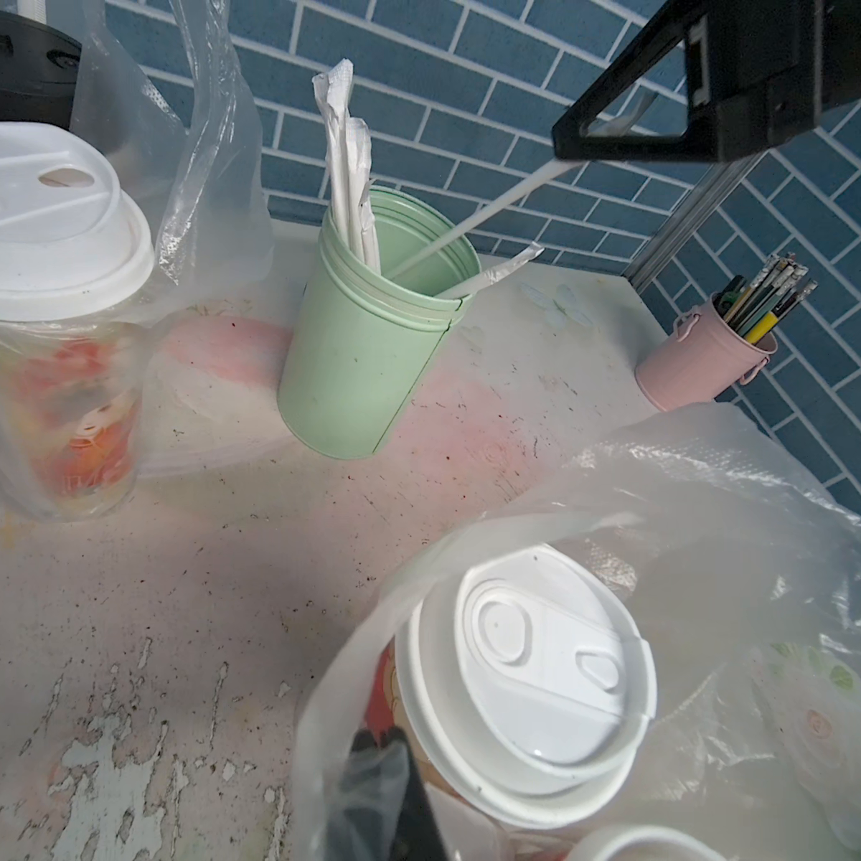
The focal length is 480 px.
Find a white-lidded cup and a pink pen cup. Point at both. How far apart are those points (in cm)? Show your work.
White-lidded cup: pixel (29, 231), depth ≈ 16.8 cm
Pink pen cup: pixel (704, 356), depth ≈ 57.2 cm
Gap in the image plane ≈ 50.9 cm
Depth gap = 57.2 - 16.8 = 40.4 cm
Distance = sqrt(gap in the image plane^2 + depth gap^2) = sqrt(50.9^2 + 40.4^2) = 65.0 cm
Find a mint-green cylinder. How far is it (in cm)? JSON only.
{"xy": [374, 324], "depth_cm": 29.7}
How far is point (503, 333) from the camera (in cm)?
57.8
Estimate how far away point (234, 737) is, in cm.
27.0
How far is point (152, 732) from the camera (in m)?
0.26
